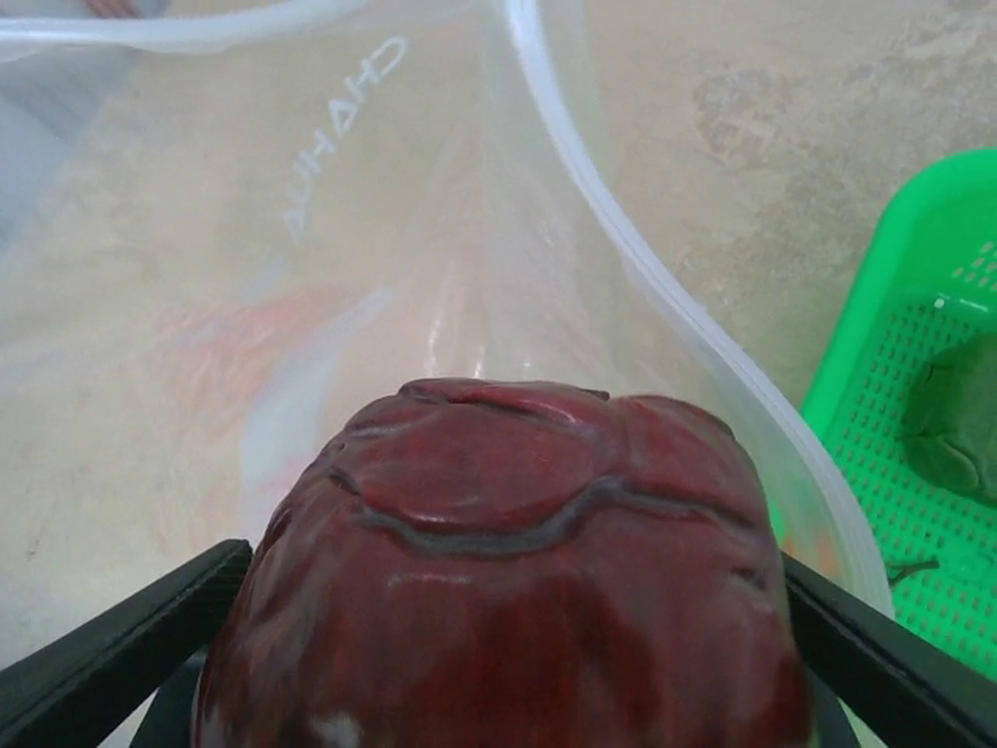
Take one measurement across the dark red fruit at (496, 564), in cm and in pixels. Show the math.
Physical size ≈ 7.1 cm
Edge pixels: (253, 564), (779, 564)
Apparent size = 779 - 253 = 526 px
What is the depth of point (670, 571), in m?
0.072
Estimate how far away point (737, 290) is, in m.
0.403
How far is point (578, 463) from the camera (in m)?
0.079
